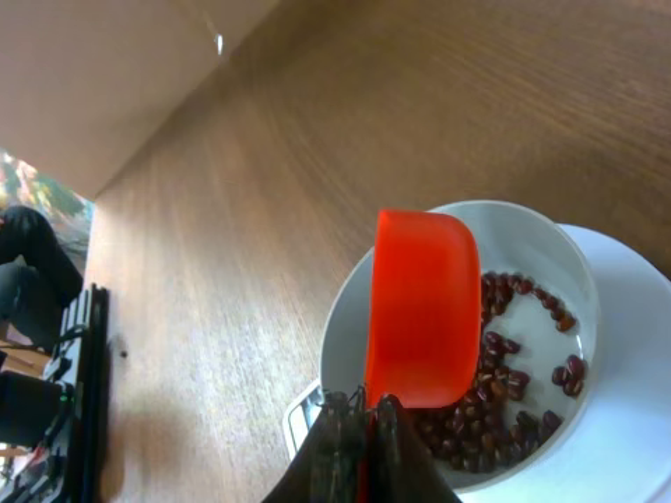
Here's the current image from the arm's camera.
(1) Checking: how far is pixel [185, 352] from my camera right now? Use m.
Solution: Approximately 0.444 metres
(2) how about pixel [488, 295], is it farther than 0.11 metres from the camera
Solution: Yes
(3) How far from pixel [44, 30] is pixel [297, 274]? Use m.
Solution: Approximately 0.669 metres
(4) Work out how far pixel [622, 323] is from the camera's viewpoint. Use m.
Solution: Approximately 0.174 metres
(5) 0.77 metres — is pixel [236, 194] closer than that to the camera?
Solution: Yes
